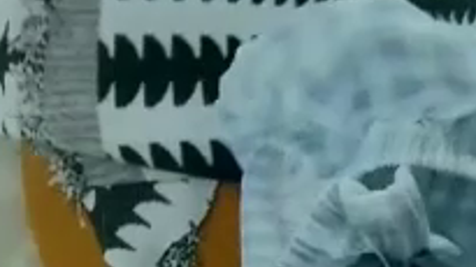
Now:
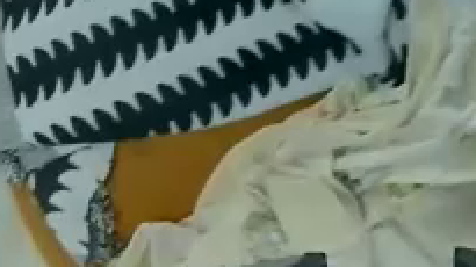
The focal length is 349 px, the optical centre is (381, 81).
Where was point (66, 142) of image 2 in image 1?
[161, 168]
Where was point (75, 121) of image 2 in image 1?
[186, 148]
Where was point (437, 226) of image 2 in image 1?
out of view
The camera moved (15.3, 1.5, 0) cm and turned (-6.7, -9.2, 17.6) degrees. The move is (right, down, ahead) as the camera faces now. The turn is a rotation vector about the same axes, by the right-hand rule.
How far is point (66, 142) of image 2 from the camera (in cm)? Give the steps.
Same point in image 1: (161, 168)
Lens distortion: too large to triangulate
Depth by eye: about 20.4 cm
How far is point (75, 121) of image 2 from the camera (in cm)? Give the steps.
Same point in image 1: (186, 148)
Lens distortion: too large to triangulate
Depth by eye: about 20.8 cm
